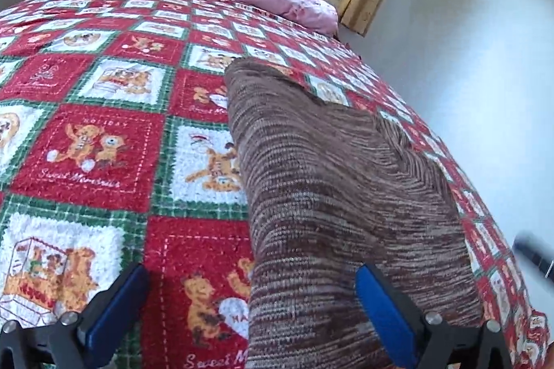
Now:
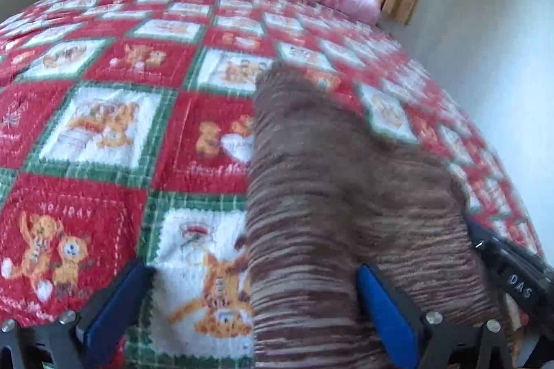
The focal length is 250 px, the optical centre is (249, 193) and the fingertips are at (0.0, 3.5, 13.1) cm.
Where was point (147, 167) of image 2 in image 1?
[163, 105]
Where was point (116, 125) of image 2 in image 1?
[136, 82]
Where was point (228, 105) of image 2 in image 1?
[212, 80]
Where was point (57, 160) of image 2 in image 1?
[94, 97]
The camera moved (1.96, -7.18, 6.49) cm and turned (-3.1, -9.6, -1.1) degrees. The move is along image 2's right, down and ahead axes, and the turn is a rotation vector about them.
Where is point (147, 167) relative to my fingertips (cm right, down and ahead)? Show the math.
Match in image 1: (163, 105)
Lens distortion: too large to triangulate
Depth by eye: about 13.4 cm
Right of the camera: about -5.9 cm
Down from the camera: about -1.5 cm
Offset = (right, down, depth) - fingertips = (-5.9, -1.5, 13.4) - (0.0, 3.5, 13.1) = (-5.9, -5.0, 0.3) cm
Between the fingers? no
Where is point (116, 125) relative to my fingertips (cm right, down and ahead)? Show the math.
Match in image 1: (136, 82)
Lens distortion: noticeable, but triangulation still works here
With the camera's turn undone = (136, 82) rotated by (3.1, 9.6, 1.1) degrees = (183, 71)
Disparity in x = 183 - 116 = 67 px
Pixels from centre = 183 - 249 = -66 px
Depth = (focal length * move right - pixels from centre * move ahead) / disparity = (250 * 1.96 - (-66) * 6.49) / 67 = (490 - (-428.34)) / 67 = 918.34 / 67 = 13.7 cm
Right of the camera: about -8.4 cm
Down from the camera: about -4.3 cm
Offset = (right, down, depth) - fingertips = (-8.4, -4.3, 13.7) - (0.0, 3.5, 13.1) = (-8.4, -7.8, 0.6) cm
Between the fingers? no
